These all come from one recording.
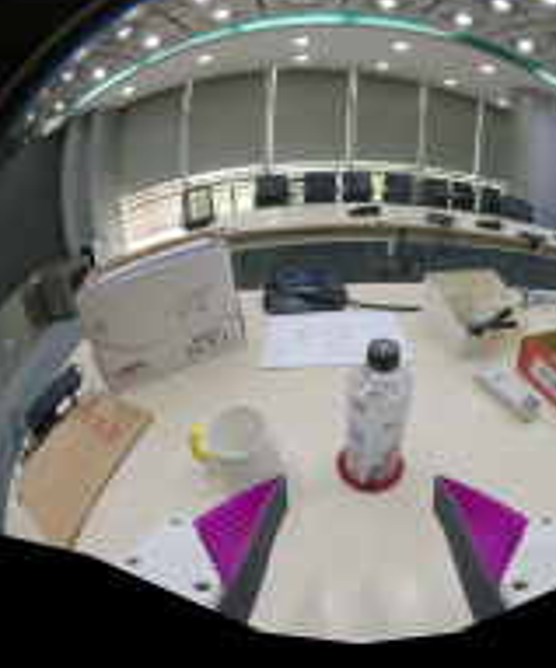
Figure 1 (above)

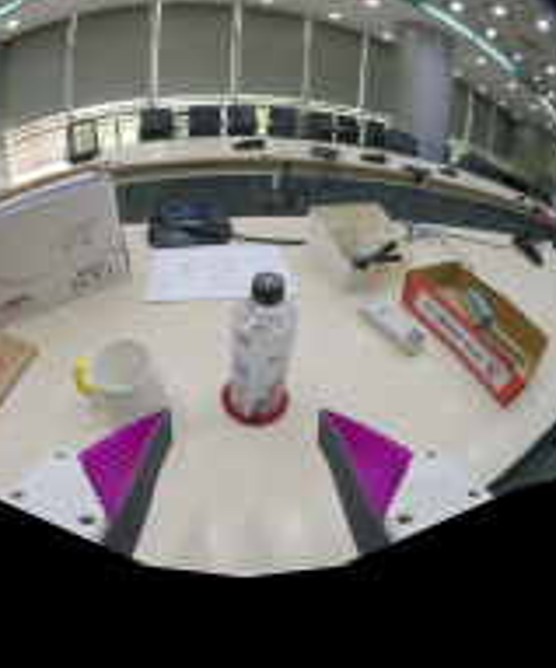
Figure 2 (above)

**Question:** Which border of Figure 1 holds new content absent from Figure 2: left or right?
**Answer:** left

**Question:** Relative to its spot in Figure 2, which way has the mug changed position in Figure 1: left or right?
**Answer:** right

